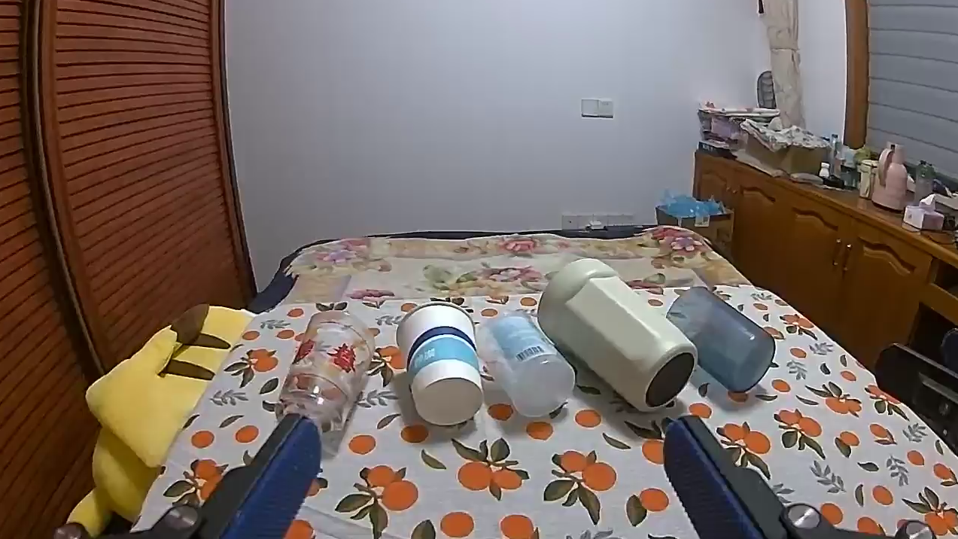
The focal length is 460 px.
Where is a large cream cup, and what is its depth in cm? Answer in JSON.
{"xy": [618, 342], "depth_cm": 35.2}
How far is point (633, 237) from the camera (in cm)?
158.7
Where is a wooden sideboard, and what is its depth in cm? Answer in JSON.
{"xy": [837, 237], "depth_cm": 133.5}
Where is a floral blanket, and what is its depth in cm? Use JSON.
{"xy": [498, 260], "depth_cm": 140.3}
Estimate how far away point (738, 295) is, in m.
0.56
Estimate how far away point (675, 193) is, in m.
2.41
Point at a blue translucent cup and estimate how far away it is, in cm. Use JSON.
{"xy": [722, 339], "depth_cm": 37.2}
